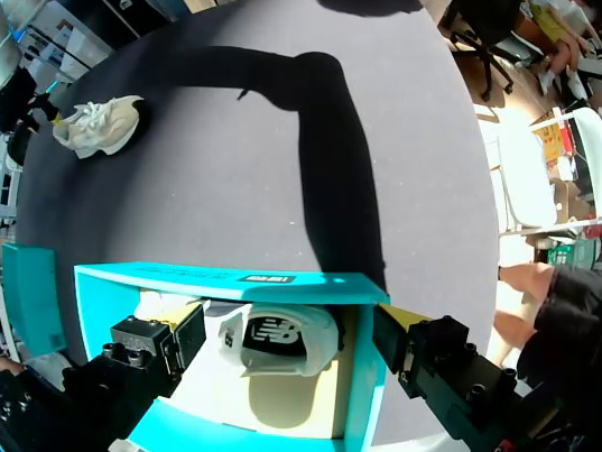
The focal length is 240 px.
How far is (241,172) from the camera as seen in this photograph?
33.3cm

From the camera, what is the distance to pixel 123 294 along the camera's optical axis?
11.56 inches

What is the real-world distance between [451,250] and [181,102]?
520mm

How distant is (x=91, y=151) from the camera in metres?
0.366

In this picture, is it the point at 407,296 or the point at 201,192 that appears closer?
the point at 407,296

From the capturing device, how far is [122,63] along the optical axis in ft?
1.344

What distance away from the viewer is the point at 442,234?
11.59 inches

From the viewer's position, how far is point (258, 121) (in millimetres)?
337

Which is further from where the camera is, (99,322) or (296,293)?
(99,322)

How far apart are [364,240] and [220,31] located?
1.706ft

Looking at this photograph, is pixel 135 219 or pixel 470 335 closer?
pixel 470 335

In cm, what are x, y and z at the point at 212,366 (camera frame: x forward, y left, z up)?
(30.6, 13.5, -22.1)

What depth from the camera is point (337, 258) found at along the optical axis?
309 mm

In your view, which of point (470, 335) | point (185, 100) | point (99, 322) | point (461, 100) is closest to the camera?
point (99, 322)

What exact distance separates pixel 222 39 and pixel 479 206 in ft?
1.888

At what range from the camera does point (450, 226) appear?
11.57 inches

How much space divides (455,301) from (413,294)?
0.249 ft

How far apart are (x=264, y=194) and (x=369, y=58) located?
0.302 metres

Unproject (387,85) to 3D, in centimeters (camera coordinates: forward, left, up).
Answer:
(31.9, -14.4, 22.6)

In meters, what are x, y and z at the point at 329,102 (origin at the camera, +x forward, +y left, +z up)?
(0.328, -0.045, 0.188)

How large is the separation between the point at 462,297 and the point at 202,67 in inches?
24.03

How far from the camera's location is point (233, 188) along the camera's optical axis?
0.333 m

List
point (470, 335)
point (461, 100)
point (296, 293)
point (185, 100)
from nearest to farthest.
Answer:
point (296, 293), point (470, 335), point (461, 100), point (185, 100)
